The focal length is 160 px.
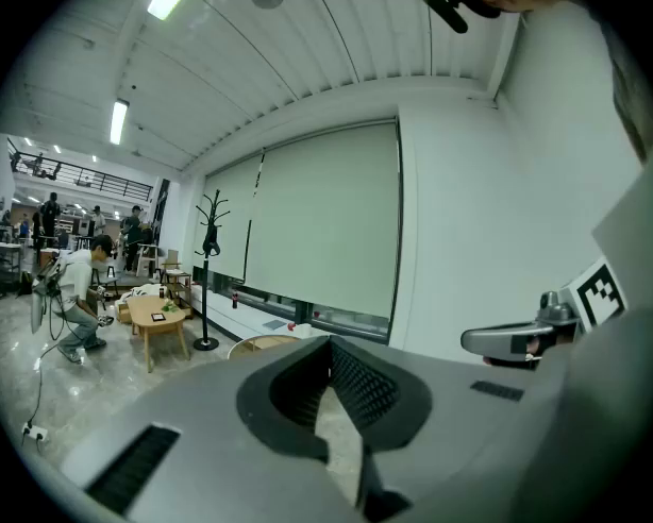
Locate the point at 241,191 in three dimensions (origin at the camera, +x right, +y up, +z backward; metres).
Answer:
(-1.226, 1.005, -2.068)

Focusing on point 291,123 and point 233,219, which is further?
point 233,219

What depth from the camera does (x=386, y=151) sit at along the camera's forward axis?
1296 millimetres

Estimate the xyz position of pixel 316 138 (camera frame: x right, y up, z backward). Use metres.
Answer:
(-0.124, 1.447, -1.614)

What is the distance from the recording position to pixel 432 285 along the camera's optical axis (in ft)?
3.15

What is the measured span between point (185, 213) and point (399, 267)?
3796 mm

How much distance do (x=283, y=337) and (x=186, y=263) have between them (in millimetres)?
2811

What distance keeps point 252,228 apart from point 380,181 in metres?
1.57

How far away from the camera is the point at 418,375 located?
5.4 cm

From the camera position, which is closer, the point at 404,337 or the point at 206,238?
the point at 404,337

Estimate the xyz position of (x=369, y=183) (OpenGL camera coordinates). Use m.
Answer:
(0.393, 0.718, -1.356)

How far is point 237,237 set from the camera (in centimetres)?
203.6

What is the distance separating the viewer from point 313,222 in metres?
1.56

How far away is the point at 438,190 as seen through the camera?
953 millimetres

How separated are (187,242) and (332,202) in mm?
2967

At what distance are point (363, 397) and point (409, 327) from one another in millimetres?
1161

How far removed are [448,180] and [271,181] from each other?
1.87 m

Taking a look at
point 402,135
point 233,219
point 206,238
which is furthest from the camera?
point 233,219

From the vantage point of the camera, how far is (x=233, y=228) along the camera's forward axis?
2087mm

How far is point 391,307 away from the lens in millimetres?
1242

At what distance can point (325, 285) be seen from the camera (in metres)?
1.48

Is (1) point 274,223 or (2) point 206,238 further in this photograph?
(1) point 274,223

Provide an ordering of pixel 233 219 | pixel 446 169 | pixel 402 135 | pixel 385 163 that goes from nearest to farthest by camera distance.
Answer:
pixel 446 169
pixel 402 135
pixel 385 163
pixel 233 219
